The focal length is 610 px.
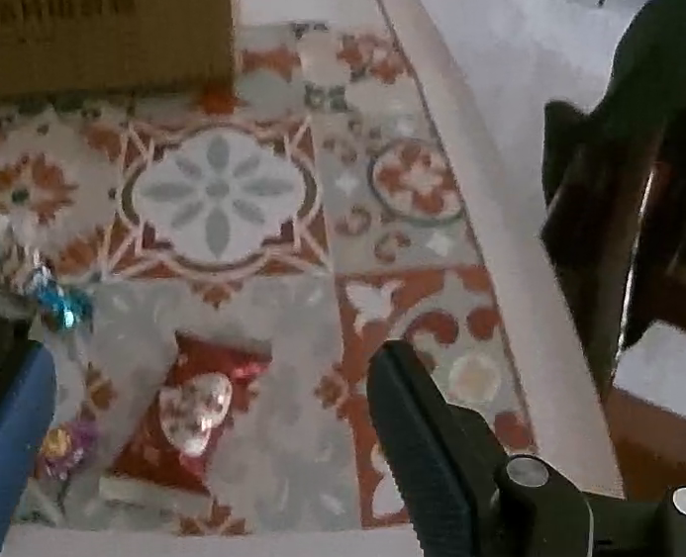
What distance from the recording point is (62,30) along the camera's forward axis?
0.249 meters

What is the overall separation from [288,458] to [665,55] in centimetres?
29.2

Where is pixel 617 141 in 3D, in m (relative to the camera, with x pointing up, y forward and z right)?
(0.075, 0.341, 0.171)

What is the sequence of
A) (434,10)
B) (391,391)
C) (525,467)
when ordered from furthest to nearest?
(434,10) → (391,391) → (525,467)

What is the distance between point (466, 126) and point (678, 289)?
0.207m

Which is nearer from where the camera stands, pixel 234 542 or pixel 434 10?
pixel 234 542

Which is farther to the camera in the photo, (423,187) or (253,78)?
(253,78)

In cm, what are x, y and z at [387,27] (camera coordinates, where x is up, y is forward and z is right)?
(14.9, 34.8, 3.1)

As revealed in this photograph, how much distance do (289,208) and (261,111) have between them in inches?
2.62

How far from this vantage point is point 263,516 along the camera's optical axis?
17.9 centimetres

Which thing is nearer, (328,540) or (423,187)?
(328,540)

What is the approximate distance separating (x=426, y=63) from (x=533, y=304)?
162 millimetres

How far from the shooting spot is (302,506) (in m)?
0.182

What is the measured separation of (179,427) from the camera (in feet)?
0.570

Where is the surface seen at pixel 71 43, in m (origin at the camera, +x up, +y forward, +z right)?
(0.112, 0.256, -0.128)

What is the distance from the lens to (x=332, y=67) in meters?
0.320

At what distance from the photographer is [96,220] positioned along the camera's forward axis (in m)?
0.242

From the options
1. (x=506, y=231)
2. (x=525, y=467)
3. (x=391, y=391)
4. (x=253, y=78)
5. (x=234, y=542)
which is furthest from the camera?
(x=253, y=78)

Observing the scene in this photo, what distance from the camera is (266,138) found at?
281 mm

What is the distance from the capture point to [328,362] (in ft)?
0.700

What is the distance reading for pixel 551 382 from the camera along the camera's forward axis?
21.4 centimetres

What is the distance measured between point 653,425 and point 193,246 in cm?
48.1

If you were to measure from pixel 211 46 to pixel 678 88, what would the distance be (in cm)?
26.2
